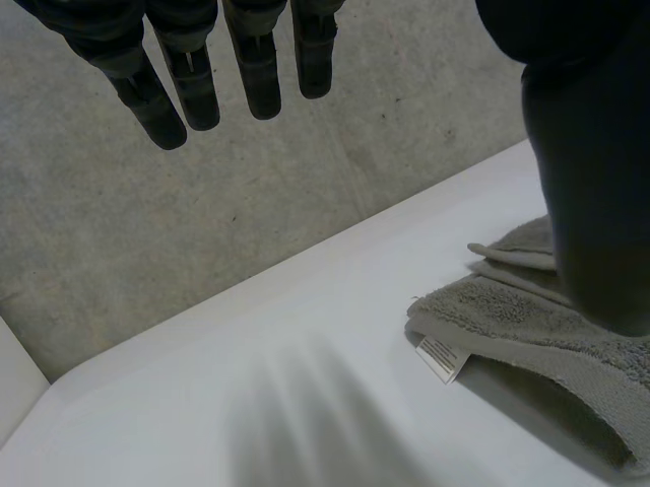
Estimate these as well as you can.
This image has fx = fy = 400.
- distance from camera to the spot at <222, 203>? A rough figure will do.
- ~637 mm
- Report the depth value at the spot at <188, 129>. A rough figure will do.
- ~603 mm
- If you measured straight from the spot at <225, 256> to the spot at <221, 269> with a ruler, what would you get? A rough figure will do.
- ~23 mm
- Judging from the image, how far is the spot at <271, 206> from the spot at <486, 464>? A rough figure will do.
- ~529 mm
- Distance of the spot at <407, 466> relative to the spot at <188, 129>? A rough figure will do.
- ~554 mm
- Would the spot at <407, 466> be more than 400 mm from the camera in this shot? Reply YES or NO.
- NO
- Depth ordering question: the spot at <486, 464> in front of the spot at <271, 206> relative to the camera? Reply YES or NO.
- YES
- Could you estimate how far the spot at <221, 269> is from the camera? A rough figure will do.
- ~653 mm
